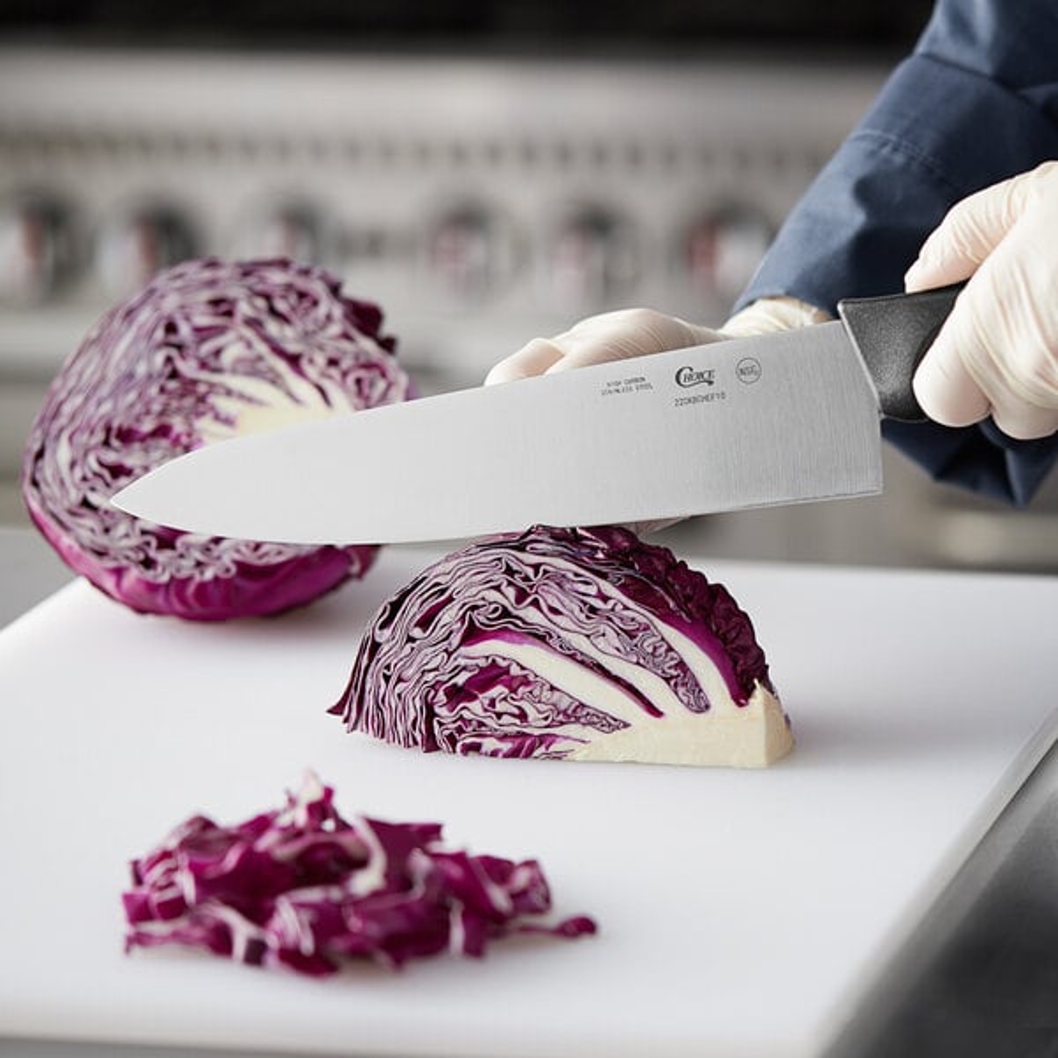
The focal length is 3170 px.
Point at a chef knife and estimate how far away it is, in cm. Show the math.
Pixel: (572, 441)
Endpoints: (120, 505), (910, 385)
Span in the image = sqrt((910 - 120)^2 + (505 - 385)^2) = 799 px
Actual span: about 26.5 cm
Depth = focal length * actual span / span in the image = 3170 * 26.5 / 799 = 105.1 cm
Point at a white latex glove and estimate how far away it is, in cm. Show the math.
Pixel: (644, 337)
Endpoints: (489, 372), (824, 312)
Span in the image = sqrt((824 - 489)^2 + (372 - 312)^2) = 340 px
Actual span: about 12.0 cm
Depth = focal length * actual span / span in the image = 3170 * 12.0 / 340 = 111.9 cm
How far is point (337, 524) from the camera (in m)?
1.069
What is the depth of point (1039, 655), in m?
1.106
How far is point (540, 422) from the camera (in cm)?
105.3
